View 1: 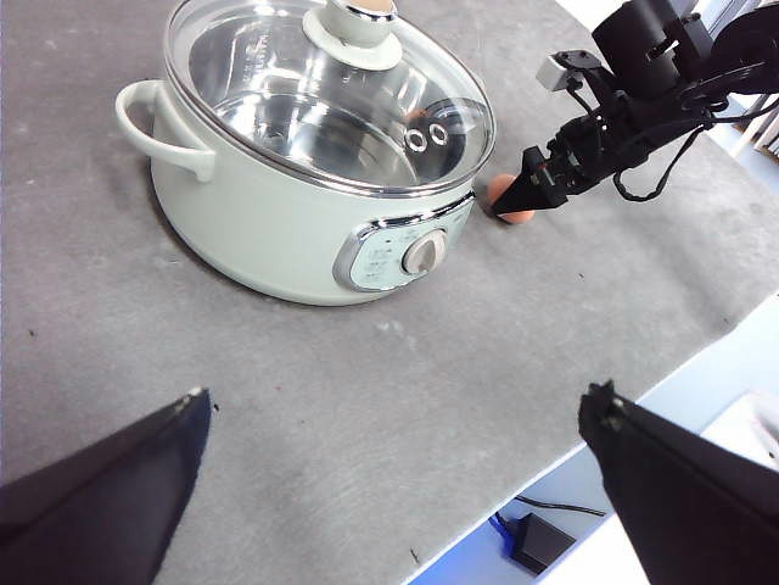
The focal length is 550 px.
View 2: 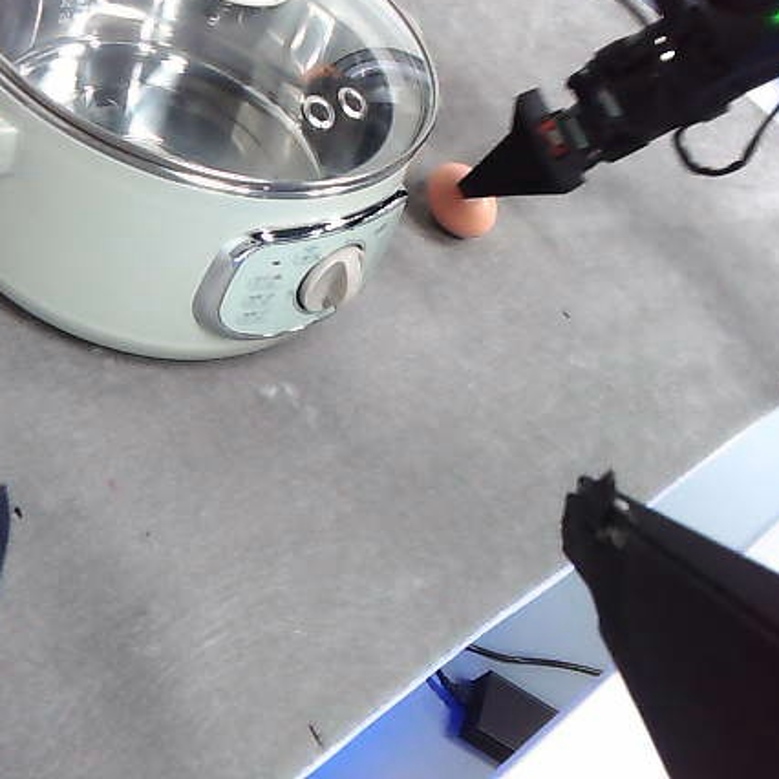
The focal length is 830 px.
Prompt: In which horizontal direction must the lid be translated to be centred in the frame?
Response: Right

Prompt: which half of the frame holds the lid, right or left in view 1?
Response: Left

